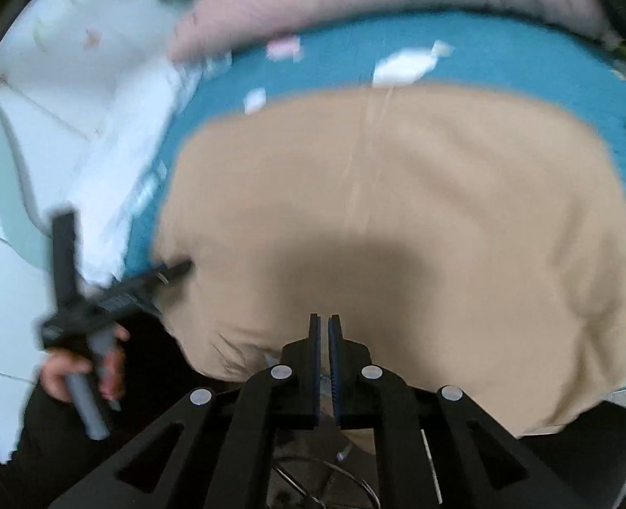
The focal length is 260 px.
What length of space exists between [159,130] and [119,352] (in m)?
0.50

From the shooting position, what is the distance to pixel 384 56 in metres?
0.29

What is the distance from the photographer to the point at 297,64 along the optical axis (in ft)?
1.20

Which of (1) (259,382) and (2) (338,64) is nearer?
(1) (259,382)

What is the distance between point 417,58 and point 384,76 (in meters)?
0.07

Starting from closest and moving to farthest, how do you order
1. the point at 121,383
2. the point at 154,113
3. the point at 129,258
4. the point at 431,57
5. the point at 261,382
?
the point at 261,382, the point at 121,383, the point at 431,57, the point at 129,258, the point at 154,113

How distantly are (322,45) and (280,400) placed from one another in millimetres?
520

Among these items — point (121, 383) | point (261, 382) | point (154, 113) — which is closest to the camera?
point (261, 382)

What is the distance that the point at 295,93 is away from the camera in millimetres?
338

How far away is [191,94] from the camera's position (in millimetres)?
503

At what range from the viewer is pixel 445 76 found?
242 mm

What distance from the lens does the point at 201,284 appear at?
0.686 feet

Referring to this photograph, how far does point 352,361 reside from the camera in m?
0.09

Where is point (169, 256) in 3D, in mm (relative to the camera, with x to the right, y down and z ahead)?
(-150, 1, 239)

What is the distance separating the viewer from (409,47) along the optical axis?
280 millimetres

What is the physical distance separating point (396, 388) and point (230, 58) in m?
0.68

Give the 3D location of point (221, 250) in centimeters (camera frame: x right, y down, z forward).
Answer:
(-7.6, -0.4, 20.5)

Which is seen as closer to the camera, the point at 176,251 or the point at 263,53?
the point at 176,251

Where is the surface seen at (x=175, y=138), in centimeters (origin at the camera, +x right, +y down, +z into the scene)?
(-29.1, -24.7, 45.0)

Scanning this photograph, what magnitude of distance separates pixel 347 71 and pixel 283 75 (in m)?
0.12

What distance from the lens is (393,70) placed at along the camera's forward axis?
27.8 cm

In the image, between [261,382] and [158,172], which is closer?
[261,382]

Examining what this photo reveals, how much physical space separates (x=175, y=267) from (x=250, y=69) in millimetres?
456
